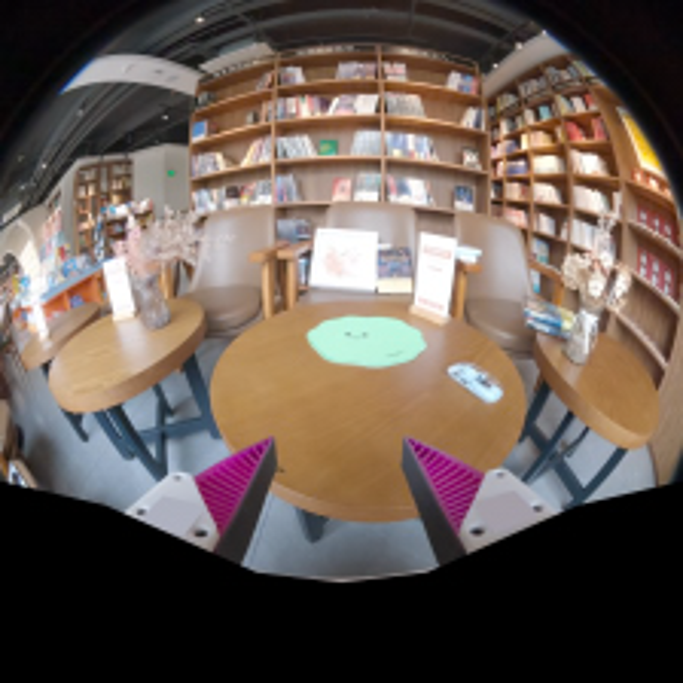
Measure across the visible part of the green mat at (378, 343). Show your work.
Real size ≈ 24.7 cm
Endpoints: (309, 343), (425, 343)
Size in the image = 425 - 309 = 116 px
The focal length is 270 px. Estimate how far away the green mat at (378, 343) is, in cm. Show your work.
Distance from the camera = focal length × real size / size in the image = 270 × 24.7 / 116 = 57.5 cm
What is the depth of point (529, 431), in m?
0.830
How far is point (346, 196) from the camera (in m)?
2.058
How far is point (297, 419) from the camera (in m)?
0.366
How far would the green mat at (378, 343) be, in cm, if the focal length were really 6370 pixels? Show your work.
Distance from the camera = focal length × real size / size in the image = 6370 × 24.7 / 116 = 1356.4 cm
